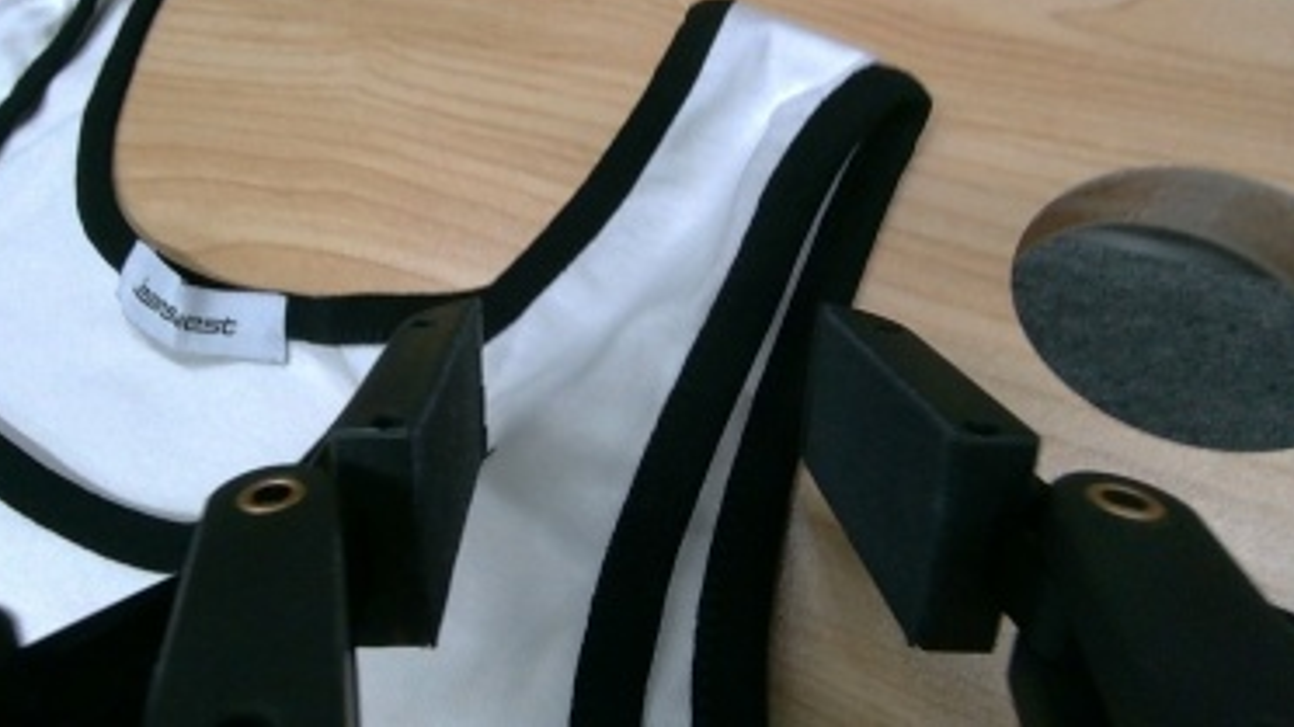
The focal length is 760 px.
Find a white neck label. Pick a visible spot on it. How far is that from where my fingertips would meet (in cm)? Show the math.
Where the fingertips would meet: pixel (635, 352), depth ≈ 11.2 cm
White neck label: pixel (203, 311), depth ≈ 15.9 cm
Forward = object depth − fingertip depth = 15.9 − 11.2 = 4.7 cm
Right of the fingertips ≈ -8.7 cm
Down from the fingertips ≈ -0.6 cm
Straight-line distance = √(forward² + right² + down²) = √(4.7² + (-8.7)² + (-0.6)²) = 9.9 cm
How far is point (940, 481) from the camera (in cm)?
6.9
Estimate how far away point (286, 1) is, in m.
0.216
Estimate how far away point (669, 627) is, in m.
0.104
